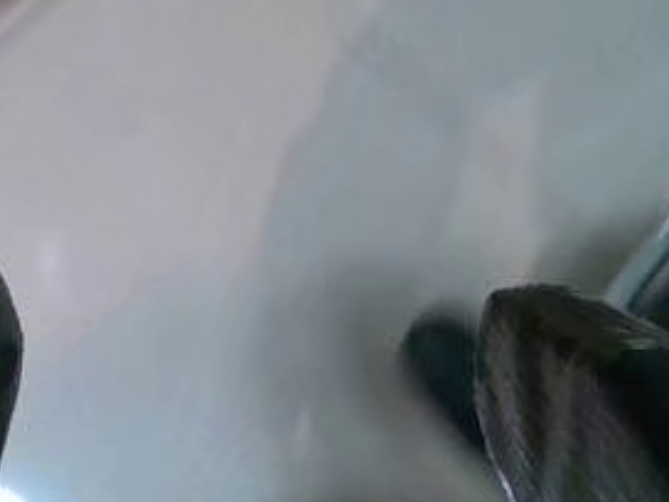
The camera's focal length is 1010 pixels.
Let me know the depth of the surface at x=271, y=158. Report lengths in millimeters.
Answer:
About 739 mm
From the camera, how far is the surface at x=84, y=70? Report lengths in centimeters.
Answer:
About 71.2 cm
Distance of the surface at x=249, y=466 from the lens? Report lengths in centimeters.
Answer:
About 68.4 cm
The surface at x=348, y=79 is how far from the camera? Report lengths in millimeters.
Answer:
About 777 mm
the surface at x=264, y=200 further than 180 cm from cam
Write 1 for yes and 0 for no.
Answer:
0
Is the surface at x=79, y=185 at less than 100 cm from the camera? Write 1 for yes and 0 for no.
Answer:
1
